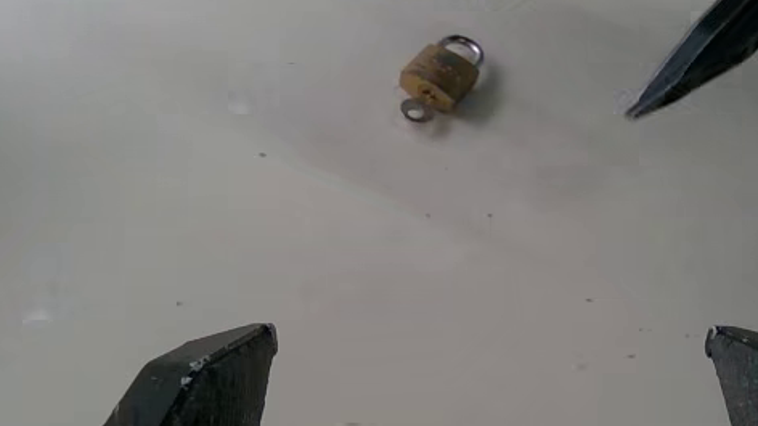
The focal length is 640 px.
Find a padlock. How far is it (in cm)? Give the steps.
Position in the image: (439, 73)
Endpoints: (416, 55), (460, 100)
Size in pixels = √((460 - 416)² + (100 - 55)²) = 63 px
Actual size ≈ 2.3 cm
Depth = focal length · actual size / size in pixels = 640 · 2.3 / 63 = 23.4 cm
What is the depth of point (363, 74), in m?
0.231
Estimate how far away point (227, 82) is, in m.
0.213
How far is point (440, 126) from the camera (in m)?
0.226
